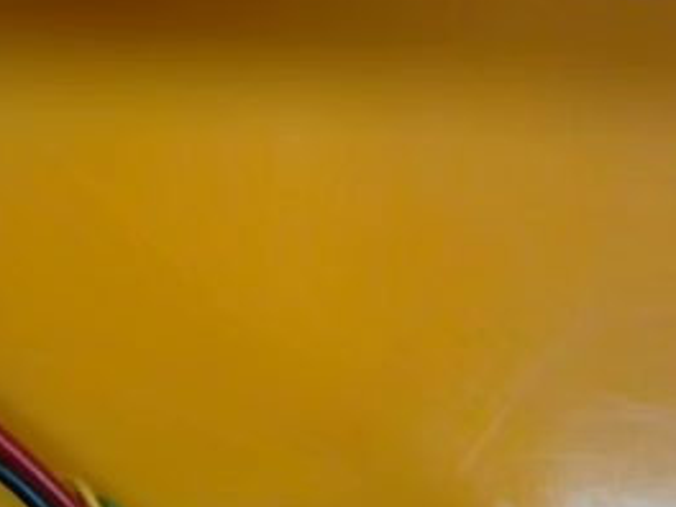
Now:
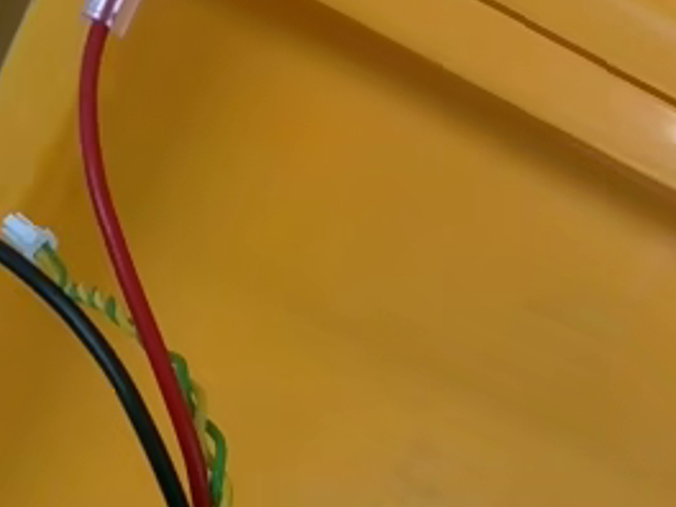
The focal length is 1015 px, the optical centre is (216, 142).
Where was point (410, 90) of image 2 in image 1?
[213, 43]
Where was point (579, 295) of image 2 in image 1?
out of view
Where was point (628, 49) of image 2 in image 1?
out of view
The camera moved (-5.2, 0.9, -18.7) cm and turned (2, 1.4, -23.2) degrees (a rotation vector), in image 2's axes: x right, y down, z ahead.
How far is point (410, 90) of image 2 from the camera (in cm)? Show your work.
Same point in image 1: (213, 43)
Lens distortion: small
Corrected for the turn = (213, 43) rotated by (-2, -1.4, 23.2) degrees = (221, 80)
Shift in x = 221 - 410 = -189 px
Pixels from centre = 221 - 216 = 5 px
Depth = (focal length * move right - pixels from centre * move ahead) / shift = (1015 * (-5.2) - 5 * (-18.7)) / (-189) = (-5278 - (-93.5)) / (-189) = -5184.5 / (-189) = 27.4 cm
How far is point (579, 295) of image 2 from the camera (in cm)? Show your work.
Same point in image 1: out of view, so can't triangulate
Depth: about 28.4 cm
